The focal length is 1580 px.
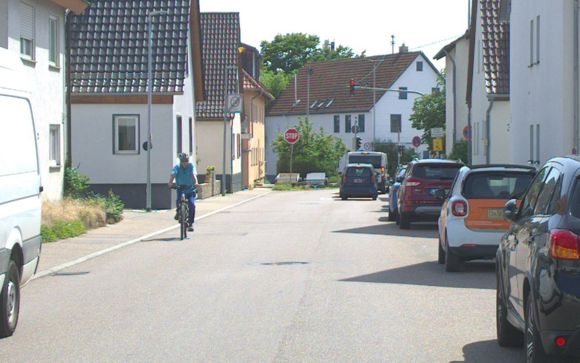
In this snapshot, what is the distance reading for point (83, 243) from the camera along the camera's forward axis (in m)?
30.1

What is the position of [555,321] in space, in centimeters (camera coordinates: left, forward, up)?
(-169, 1006, -88)

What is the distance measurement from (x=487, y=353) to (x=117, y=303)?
607 centimetres

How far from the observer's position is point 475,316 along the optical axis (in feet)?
52.5

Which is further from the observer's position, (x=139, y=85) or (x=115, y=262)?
(x=139, y=85)

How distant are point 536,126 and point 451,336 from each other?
30.6 metres

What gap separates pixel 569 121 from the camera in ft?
122

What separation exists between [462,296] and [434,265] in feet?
17.8

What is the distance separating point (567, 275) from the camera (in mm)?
9998

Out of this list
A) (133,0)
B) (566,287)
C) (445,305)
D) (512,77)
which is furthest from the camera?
(133,0)

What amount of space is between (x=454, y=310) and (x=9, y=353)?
17.4 feet

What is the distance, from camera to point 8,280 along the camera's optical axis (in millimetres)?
13554

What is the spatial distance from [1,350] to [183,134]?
40.3m

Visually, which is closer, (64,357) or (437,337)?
(64,357)

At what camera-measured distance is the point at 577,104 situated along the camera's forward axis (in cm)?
3580

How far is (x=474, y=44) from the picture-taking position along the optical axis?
69947 millimetres

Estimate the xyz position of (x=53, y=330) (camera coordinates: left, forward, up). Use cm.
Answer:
(223, 1493, -139)

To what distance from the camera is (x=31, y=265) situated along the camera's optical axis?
14809 mm

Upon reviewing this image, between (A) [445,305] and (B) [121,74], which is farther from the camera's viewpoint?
(B) [121,74]

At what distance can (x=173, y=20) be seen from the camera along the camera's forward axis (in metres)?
55.3

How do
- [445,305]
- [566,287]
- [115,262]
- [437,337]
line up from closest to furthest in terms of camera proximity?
[566,287] → [437,337] → [445,305] → [115,262]

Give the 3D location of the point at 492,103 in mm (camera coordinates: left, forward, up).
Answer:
(-7380, 57712, 2821)

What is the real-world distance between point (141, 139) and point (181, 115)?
1654 mm
